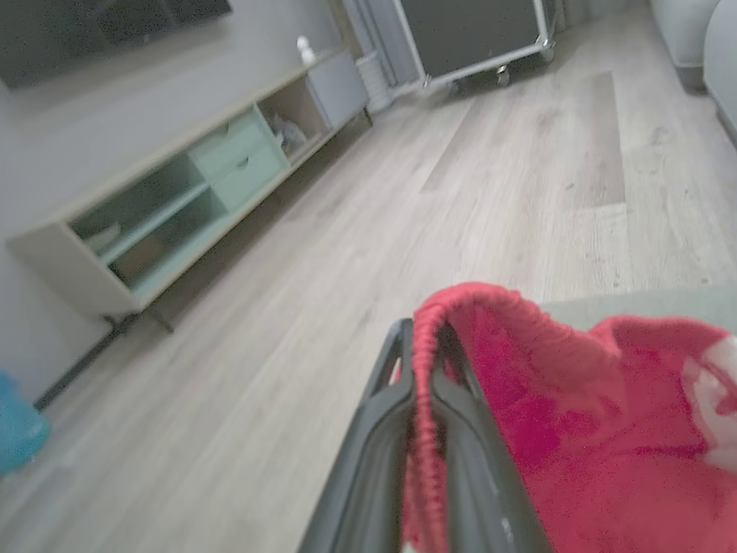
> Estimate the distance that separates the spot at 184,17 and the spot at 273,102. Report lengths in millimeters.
578
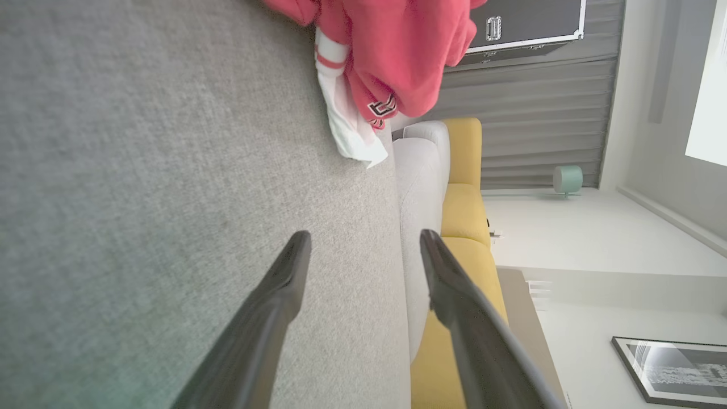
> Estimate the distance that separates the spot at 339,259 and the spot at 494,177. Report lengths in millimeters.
3813
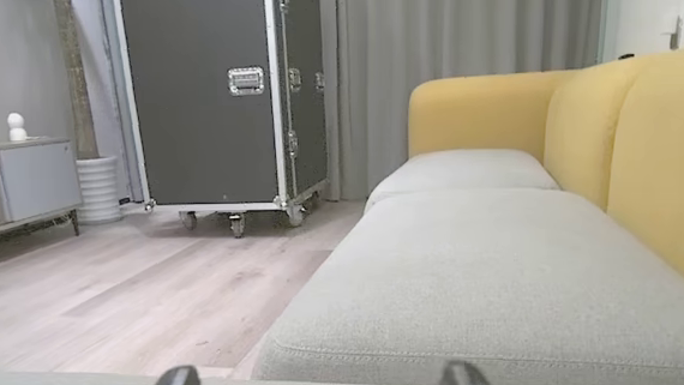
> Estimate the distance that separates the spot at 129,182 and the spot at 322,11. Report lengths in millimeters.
1642
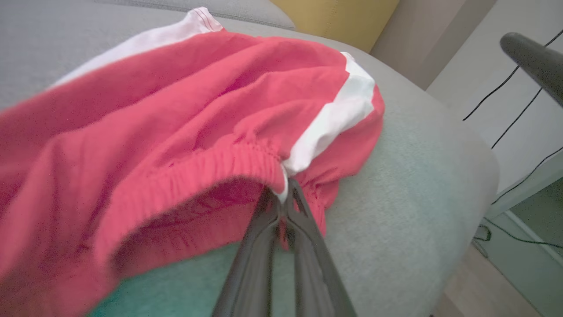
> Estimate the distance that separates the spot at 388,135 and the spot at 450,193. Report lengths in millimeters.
88
